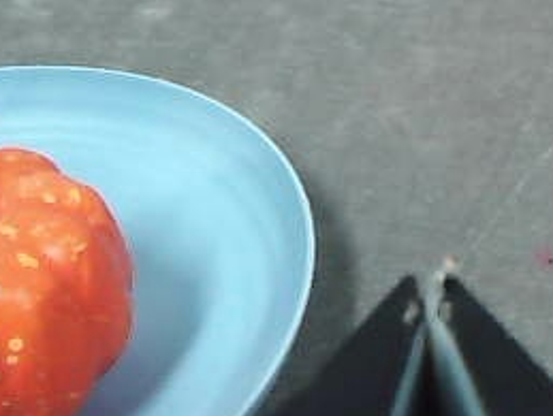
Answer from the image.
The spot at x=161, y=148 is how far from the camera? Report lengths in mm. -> approximately 337 millimetres
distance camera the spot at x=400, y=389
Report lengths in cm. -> approximately 10 centimetres
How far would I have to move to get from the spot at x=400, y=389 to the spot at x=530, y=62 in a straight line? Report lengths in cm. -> approximately 30 centimetres
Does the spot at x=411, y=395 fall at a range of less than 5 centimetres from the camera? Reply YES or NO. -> NO
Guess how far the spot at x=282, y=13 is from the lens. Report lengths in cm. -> approximately 42 centimetres
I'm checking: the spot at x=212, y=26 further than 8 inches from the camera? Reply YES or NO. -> YES
